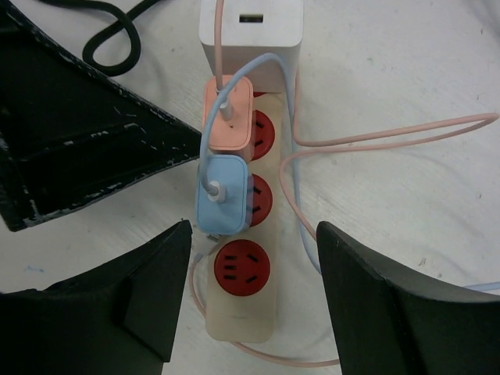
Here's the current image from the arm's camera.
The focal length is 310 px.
- depth of the white boxy plastic charger block near (258, 26)
Give it in meters.
- Roughly 0.156 m.
- Which side of the fingers is the white boxy plastic charger block near (258, 26) on, and how far over? Give it in meters.
- 0.002 m to the right, more or less.
- Is the gripper to the left of the salmon-pink rectangular plastic plug near (233, 136) in the image? Return a boolean.
- false
- How far into the scene is the salmon-pink rectangular plastic plug near (233, 136), counting from the camera? Give it in meters.
- Its depth is about 0.165 m.
